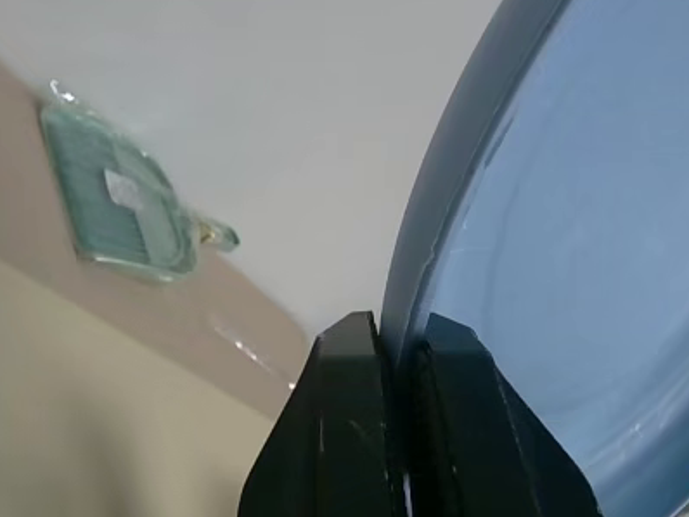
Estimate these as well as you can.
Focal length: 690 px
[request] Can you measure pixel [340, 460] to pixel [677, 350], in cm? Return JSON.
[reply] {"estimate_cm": 15.3}
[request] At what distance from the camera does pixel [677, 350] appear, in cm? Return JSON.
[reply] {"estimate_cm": 18.8}
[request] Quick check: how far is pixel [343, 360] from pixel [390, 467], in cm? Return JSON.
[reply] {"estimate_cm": 1.6}
